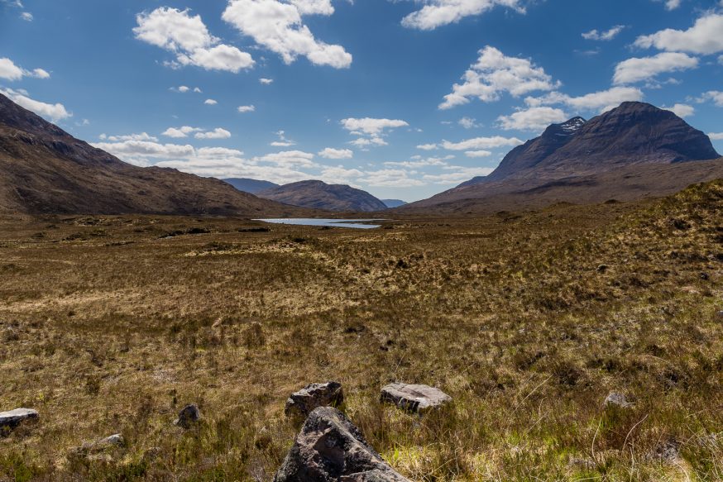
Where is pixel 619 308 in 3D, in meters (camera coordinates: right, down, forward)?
(11.59, 3.05, 15.45)

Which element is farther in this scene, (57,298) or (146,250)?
(146,250)

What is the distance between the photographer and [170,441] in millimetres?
7867

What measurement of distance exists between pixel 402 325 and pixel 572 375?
8908 millimetres

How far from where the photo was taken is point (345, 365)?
1384 centimetres

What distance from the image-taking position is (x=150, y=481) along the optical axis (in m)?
5.37

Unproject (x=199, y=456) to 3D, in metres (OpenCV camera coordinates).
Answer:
(-3.07, 4.10, 6.52)

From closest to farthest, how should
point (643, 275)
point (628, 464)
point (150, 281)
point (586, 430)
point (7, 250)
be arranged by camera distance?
point (628, 464)
point (586, 430)
point (643, 275)
point (150, 281)
point (7, 250)

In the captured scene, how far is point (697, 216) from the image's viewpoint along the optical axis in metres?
25.0

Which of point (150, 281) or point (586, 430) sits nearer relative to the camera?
point (586, 430)

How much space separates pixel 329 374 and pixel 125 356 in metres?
9.70

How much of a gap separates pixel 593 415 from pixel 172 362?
15.3 meters

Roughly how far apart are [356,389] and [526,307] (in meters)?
11.8

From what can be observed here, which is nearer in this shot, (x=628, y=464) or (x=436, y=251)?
(x=628, y=464)

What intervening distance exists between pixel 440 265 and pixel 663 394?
2442 centimetres

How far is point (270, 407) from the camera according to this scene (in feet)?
34.2

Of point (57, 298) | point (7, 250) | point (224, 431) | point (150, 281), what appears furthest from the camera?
point (7, 250)

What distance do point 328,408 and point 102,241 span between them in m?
79.9

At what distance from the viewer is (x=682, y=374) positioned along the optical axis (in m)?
8.99

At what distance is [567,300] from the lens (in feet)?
59.9

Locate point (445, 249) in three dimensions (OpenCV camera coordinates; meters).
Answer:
(9.58, 0.94, 39.19)

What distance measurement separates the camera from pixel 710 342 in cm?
1041

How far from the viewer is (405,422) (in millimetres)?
6492
